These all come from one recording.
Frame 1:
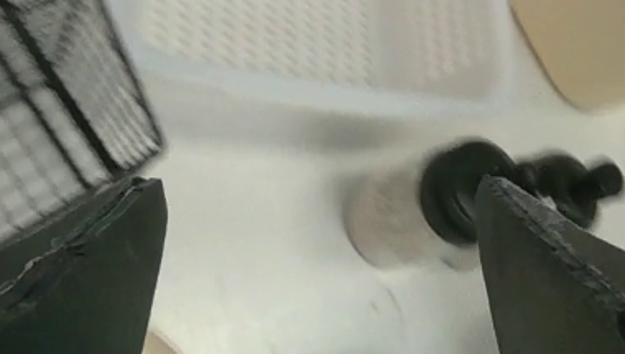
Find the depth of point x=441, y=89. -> Approximately 48.8 centimeters.
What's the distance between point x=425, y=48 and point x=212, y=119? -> Approximately 16.2 centimeters.
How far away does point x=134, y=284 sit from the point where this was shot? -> Approximately 13.0 centimeters.
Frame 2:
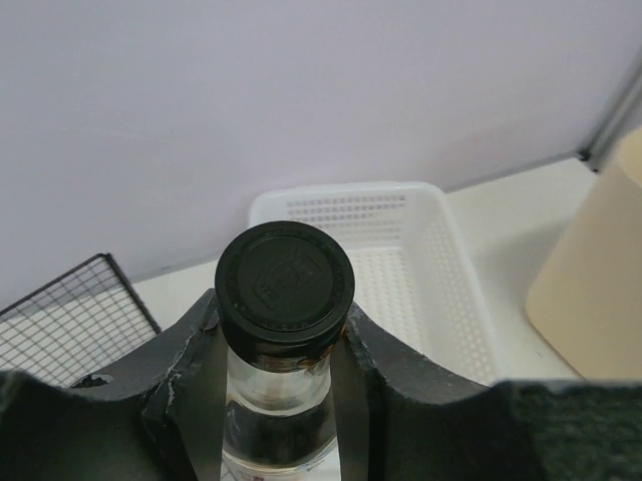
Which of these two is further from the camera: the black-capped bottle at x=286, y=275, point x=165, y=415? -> The black-capped bottle at x=286, y=275.
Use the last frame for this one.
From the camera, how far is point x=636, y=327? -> Approximately 44.6 centimeters.
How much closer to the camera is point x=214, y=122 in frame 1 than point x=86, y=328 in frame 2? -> 11.8 centimeters.
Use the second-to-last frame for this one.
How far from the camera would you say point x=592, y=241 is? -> Approximately 10.4 centimeters.
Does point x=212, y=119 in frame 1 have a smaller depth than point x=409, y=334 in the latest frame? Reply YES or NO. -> YES.
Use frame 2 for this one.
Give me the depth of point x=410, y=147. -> Approximately 65.8 centimeters.
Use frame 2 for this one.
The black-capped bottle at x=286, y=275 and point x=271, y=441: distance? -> Approximately 6.9 centimeters.
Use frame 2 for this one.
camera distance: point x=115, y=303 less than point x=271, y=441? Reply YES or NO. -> NO.
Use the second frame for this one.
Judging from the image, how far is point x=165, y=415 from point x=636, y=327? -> Approximately 51.1 centimeters.
